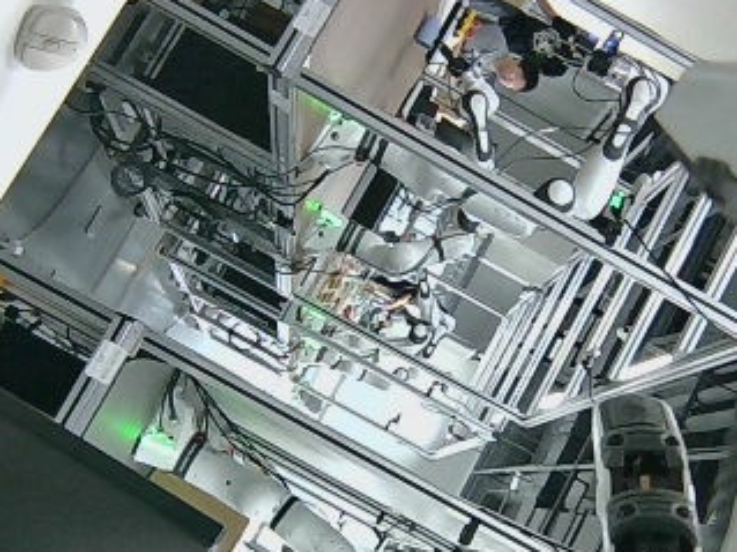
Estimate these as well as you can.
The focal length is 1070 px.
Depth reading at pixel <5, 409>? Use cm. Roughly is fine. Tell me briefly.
That's 44 cm.
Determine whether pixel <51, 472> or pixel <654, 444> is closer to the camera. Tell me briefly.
Going with pixel <654, 444>.
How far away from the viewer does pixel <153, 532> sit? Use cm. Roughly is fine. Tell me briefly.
I'd estimate 44 cm.
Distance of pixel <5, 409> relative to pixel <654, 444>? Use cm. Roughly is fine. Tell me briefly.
Estimated: 32 cm.
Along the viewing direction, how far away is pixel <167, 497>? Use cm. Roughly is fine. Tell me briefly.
Pixel <167, 497> sits about 44 cm away.
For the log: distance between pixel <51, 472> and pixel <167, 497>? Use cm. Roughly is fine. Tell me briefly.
~5 cm
